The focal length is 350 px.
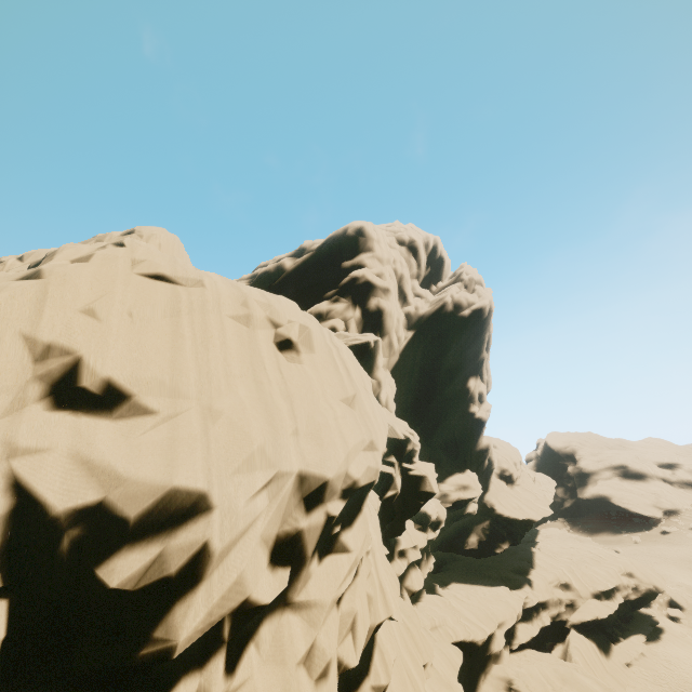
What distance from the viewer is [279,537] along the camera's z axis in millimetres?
7363

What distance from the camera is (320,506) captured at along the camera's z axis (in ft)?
26.9

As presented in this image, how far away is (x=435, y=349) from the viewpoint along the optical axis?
34.8 meters

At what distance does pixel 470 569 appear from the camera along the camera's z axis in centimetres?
4022

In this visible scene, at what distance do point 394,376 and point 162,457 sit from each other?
84.3ft

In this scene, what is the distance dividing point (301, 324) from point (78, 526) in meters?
8.21

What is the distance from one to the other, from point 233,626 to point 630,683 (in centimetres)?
4382

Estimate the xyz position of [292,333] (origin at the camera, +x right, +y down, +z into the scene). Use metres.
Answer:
(-1.85, -0.43, 11.95)

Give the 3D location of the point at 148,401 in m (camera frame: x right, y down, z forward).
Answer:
(-4.26, 1.20, 7.46)

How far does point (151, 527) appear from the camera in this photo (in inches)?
237

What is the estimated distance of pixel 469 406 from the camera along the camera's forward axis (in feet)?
127

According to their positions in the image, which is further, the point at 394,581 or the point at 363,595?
the point at 394,581

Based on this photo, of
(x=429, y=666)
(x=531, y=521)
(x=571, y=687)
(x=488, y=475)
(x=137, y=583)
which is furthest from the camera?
(x=488, y=475)

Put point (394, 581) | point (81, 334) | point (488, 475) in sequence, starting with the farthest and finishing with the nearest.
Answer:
point (488, 475), point (394, 581), point (81, 334)

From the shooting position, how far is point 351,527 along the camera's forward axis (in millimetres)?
9516

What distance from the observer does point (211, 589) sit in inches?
235

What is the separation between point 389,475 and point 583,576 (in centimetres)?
3639

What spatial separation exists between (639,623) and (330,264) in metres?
51.7

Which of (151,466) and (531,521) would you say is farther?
(531,521)

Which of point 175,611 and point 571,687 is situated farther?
point 571,687

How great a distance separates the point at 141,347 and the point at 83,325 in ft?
3.91

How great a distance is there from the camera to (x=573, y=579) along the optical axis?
37375mm

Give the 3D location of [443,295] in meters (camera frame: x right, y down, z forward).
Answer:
(9.85, -5.06, 34.84)
